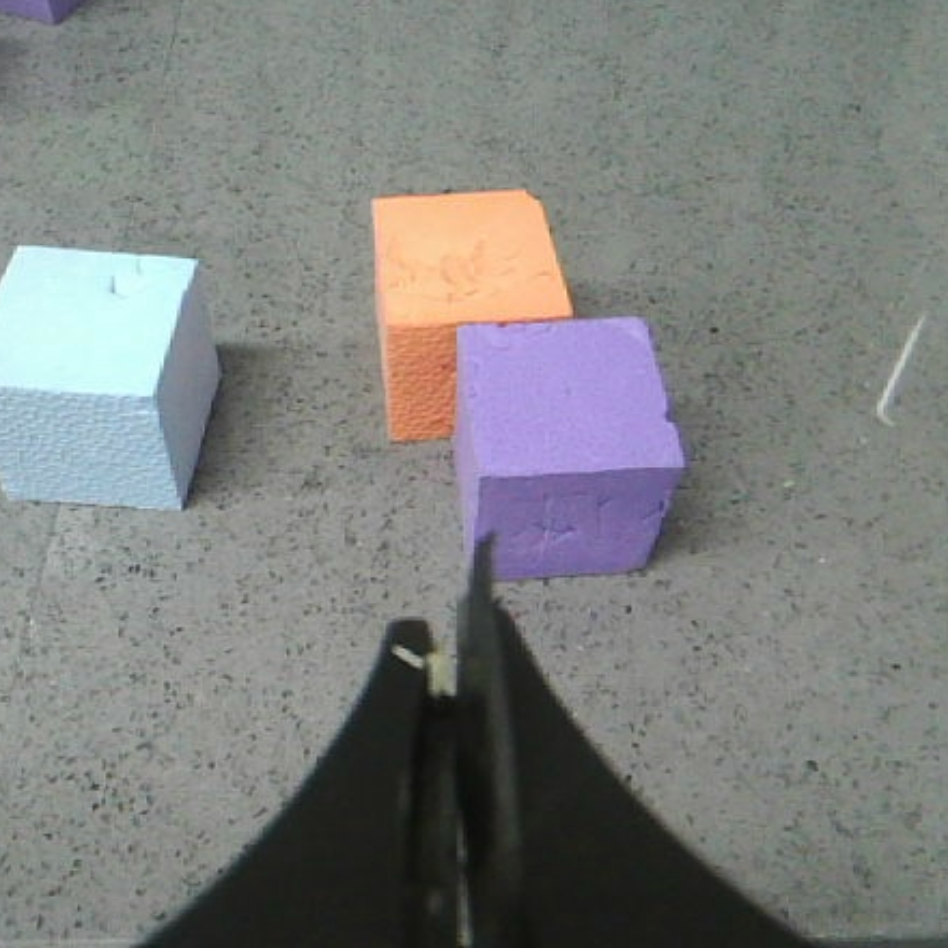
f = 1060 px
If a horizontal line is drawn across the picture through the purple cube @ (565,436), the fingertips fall below it.
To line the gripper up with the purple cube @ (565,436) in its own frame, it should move 34 mm to the right and 44 mm down.
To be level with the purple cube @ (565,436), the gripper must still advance 184 mm.
